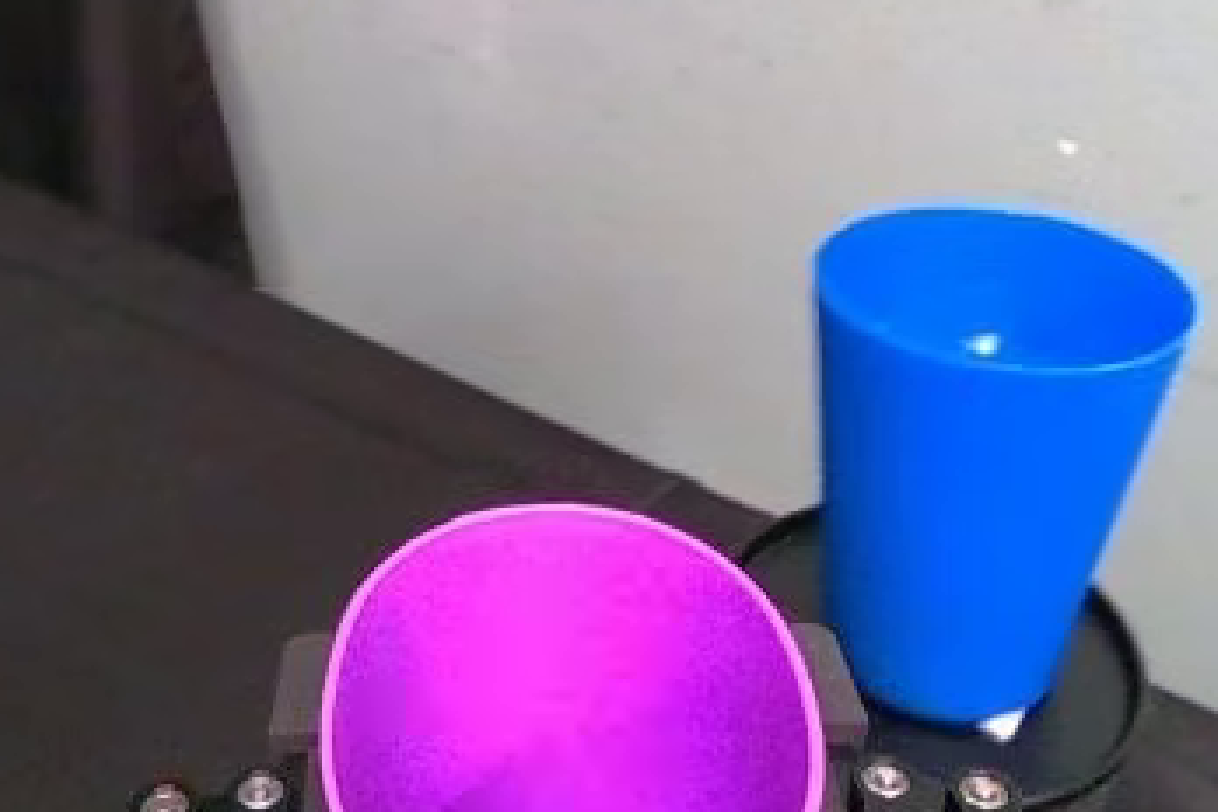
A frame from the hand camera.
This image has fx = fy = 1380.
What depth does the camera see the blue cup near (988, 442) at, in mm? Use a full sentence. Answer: From the viewpoint of this photo, the blue cup near (988, 442) is 220 mm away.
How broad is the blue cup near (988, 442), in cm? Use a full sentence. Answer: The blue cup near (988, 442) is roughly 5.2 cm across.
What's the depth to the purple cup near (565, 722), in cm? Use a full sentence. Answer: Along the camera's viewing axis, the purple cup near (565, 722) is 16.9 cm out.
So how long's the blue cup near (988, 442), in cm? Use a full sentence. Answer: Measured along its longest side, the blue cup near (988, 442) is about 9.4 cm.
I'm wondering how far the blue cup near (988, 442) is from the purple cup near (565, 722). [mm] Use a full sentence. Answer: A straight line from the purple cup near (565, 722) to the blue cup near (988, 442) would be 92 mm long.
